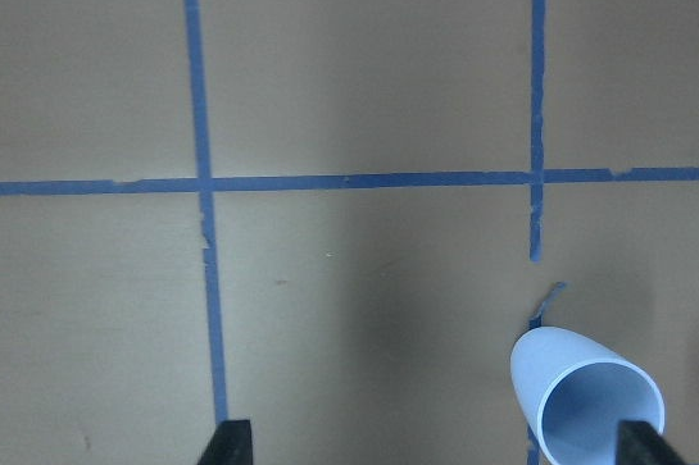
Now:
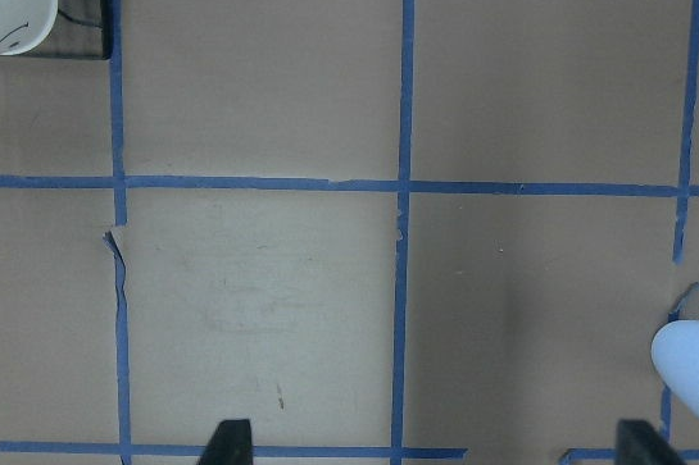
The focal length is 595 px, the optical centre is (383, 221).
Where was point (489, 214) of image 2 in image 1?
[310, 214]
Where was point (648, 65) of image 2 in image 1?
[487, 30]
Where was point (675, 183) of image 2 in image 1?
[526, 169]
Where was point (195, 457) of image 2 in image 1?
out of view
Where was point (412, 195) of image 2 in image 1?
[216, 195]
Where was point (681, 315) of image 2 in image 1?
[544, 321]
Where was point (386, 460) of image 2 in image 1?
out of view
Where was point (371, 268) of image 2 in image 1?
[175, 283]
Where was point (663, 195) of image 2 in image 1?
[514, 183]
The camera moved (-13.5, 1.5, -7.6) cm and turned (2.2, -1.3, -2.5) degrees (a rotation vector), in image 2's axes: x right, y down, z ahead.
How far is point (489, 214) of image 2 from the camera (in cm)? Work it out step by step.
Same point in image 1: (310, 214)
Lens distortion: small
Corrected for the turn = (310, 214) rotated by (-2.2, 1.3, 2.5) degrees = (324, 234)
Parallax in x = 324 - 489 = -165 px
Pixels from centre = 324 - 383 = -59 px
Depth = (focal length * move right - pixels from centre * move ahead) / parallax = (595 * (-13.5) - (-59) * (-7.6)) / (-165) = (-8032.5 - 448.4) / (-165) = -8480.9 / (-165) = 51.4 cm
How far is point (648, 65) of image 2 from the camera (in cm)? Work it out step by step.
Same point in image 1: (487, 30)
Lens distortion: small
Corrected for the turn = (487, 30) rotated by (-2.2, 1.3, 2.5) degrees = (507, 59)
Parallax in x = 507 - 648 = -141 px
Pixels from centre = 507 - 383 = 124 px
Depth = (focal length * move right - pixels from centre * move ahead) / parallax = (595 * (-13.5) - 124 * (-7.6)) / (-141) = (-8032.5 - (-942.4)) / (-141) = -7090.1 / (-141) = 50.3 cm
